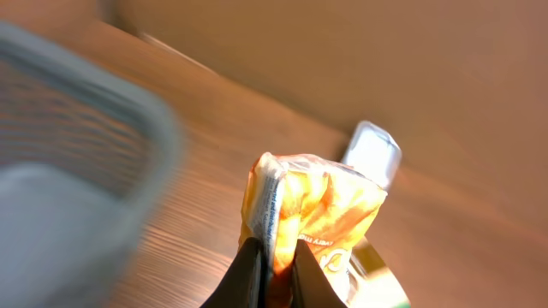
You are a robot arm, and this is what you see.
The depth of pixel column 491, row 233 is 68.9 centimeters.
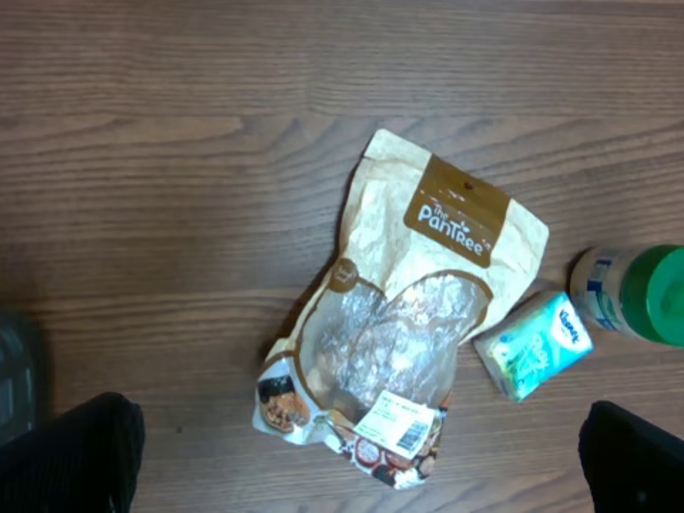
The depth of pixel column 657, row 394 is 37.5 centimeters.
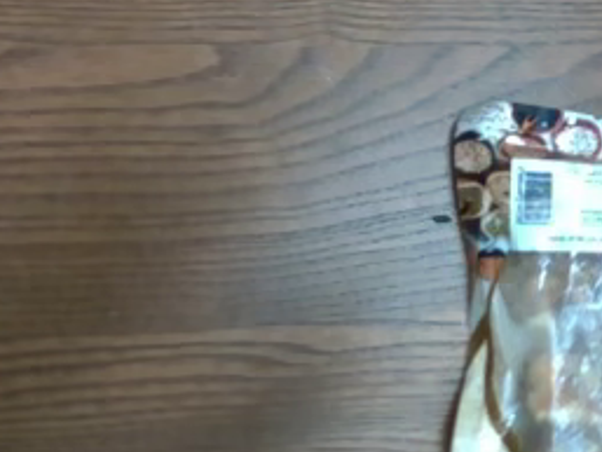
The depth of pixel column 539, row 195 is 33.1 centimeters.
